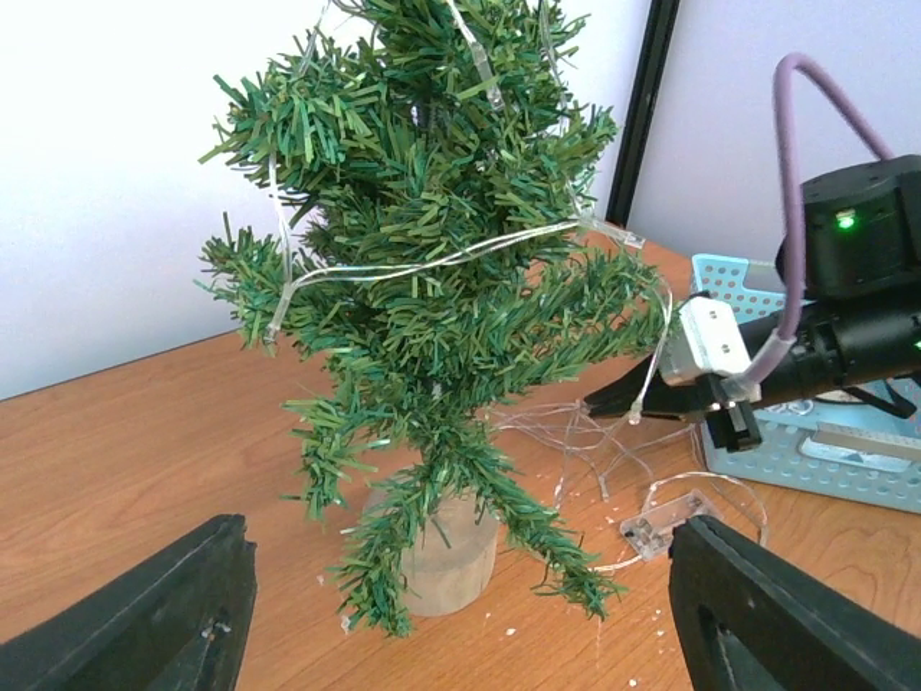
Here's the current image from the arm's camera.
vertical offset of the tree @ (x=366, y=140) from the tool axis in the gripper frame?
54 mm up
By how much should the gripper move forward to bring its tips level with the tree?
150 mm
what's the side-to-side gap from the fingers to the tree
37 mm to the left
